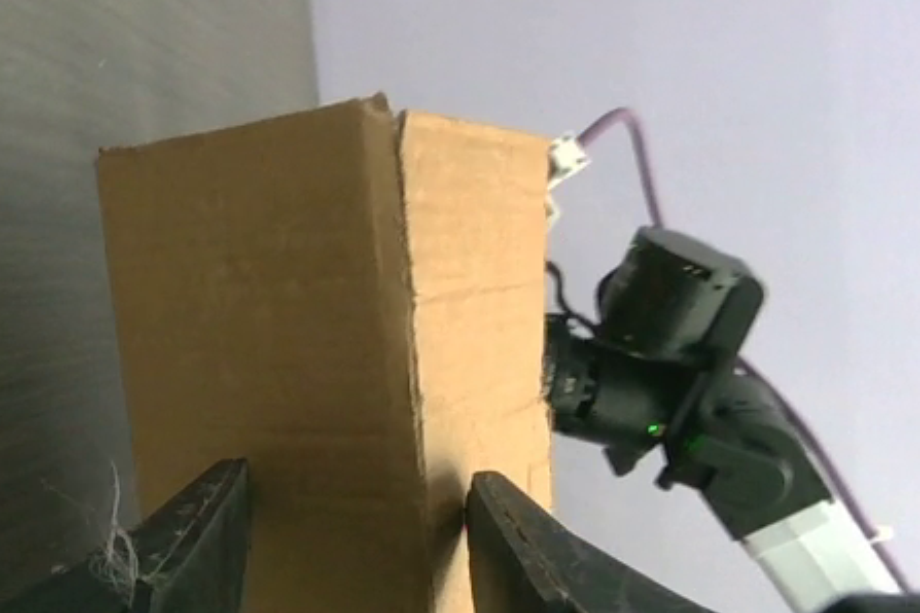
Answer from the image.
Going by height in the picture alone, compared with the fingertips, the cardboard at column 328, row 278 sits higher.
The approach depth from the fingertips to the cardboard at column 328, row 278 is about 2.2 cm.
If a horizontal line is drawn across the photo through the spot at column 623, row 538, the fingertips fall above it.
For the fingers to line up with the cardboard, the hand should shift 0.4 cm to the left.
